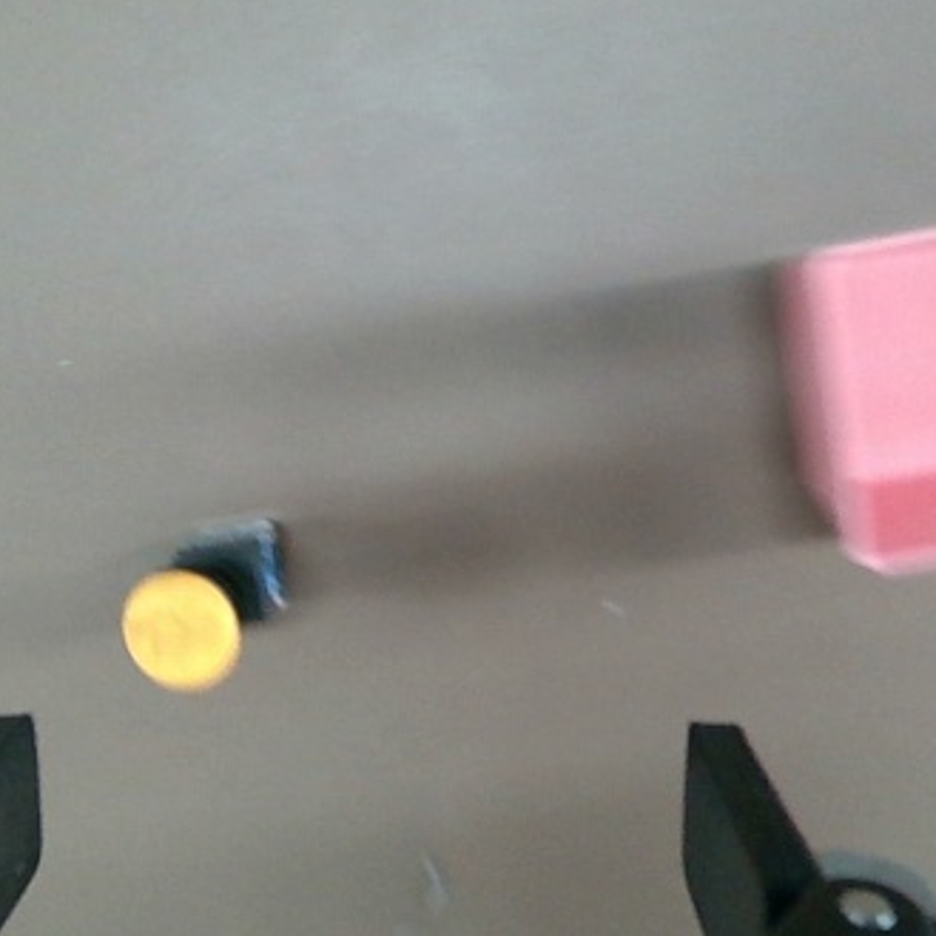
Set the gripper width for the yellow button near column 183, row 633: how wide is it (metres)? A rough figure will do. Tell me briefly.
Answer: The physical width of the yellow button near column 183, row 633 comes out to 0.04 metres.
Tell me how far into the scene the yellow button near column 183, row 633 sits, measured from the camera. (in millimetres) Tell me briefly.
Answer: The camera sees the yellow button near column 183, row 633 at a depth of 360 millimetres.
